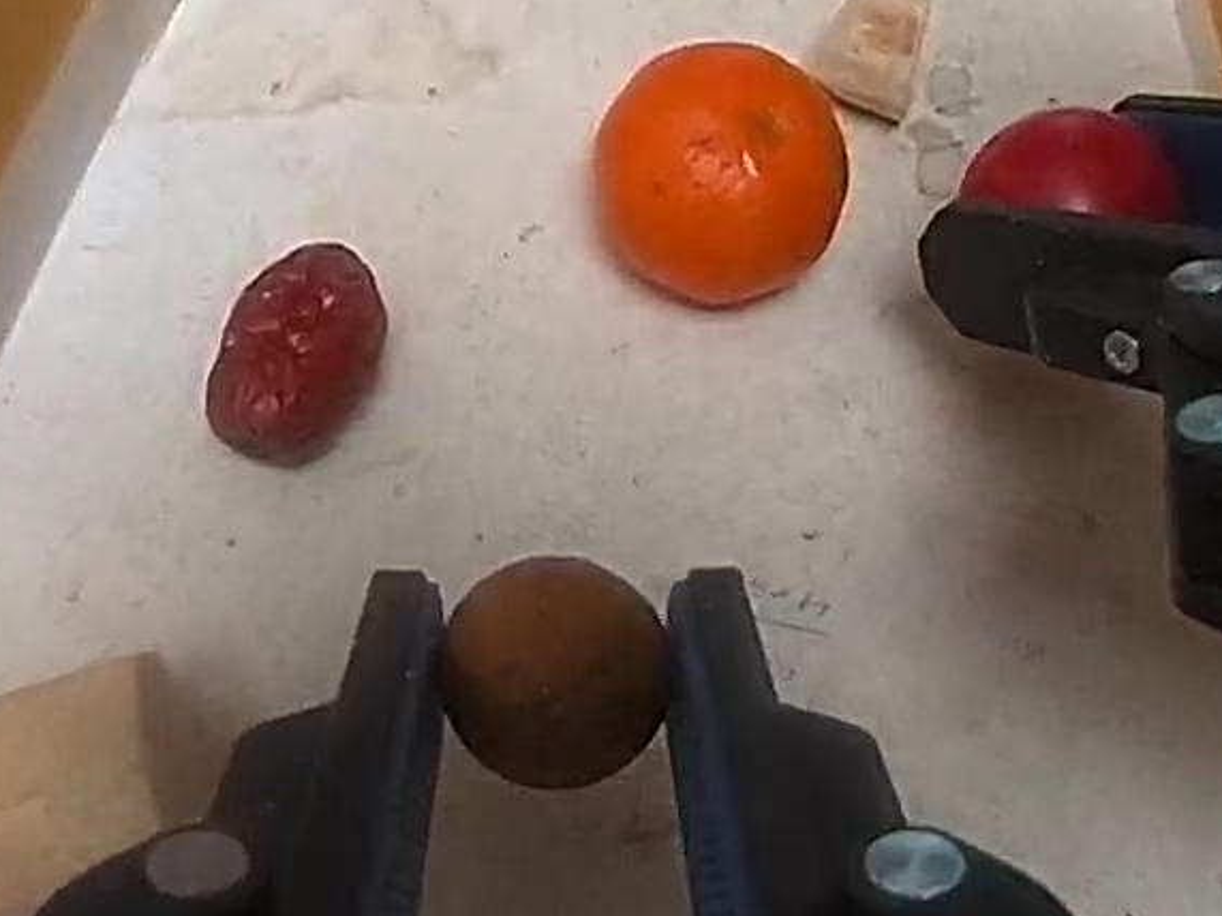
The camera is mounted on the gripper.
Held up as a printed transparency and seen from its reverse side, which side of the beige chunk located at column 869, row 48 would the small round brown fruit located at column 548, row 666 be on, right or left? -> Right.
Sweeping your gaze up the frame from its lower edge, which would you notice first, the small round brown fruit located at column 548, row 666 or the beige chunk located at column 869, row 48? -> The small round brown fruit.
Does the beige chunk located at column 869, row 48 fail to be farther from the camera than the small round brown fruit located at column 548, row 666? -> No.
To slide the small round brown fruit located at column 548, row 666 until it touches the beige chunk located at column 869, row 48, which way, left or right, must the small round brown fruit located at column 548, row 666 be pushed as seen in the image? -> Right.
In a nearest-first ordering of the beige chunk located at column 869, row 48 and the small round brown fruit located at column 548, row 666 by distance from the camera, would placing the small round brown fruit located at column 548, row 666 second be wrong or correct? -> Wrong.
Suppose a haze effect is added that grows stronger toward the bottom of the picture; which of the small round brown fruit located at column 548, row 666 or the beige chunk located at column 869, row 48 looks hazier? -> The small round brown fruit.
